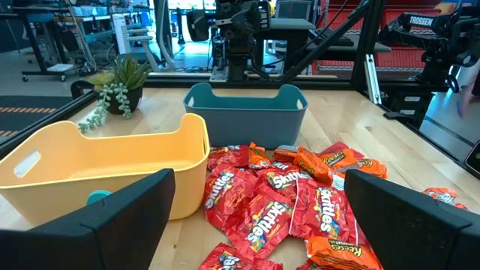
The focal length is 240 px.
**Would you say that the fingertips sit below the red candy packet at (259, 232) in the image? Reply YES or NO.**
NO

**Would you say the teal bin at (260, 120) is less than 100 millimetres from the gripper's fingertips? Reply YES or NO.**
NO

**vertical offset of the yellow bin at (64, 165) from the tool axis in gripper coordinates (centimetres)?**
down: 8.9

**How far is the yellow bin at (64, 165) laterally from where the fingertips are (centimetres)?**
left: 24.9

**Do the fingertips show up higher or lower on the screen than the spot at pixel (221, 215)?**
higher

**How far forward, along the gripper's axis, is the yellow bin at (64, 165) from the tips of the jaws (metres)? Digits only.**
0.193

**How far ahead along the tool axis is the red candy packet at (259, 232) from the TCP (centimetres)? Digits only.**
10.7

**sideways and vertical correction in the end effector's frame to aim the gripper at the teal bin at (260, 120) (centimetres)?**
right: 1.7, down: 4.7

